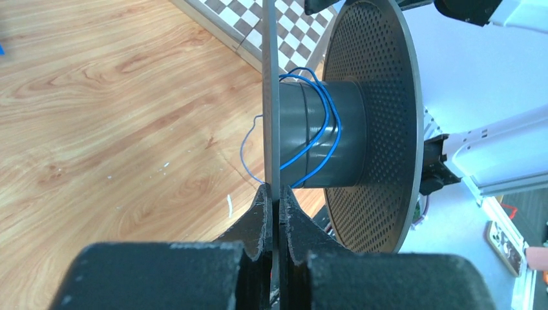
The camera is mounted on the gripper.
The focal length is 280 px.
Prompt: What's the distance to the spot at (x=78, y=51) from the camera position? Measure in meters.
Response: That's 0.37m.

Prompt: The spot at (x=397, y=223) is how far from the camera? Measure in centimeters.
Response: 14cm from the camera.

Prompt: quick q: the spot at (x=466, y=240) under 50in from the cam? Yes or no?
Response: Yes

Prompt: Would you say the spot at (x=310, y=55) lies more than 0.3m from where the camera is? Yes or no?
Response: Yes

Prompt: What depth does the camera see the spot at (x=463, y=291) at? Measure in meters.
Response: 0.03m or so.

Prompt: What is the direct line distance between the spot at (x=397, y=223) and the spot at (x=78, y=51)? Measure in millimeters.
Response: roughly 442mm

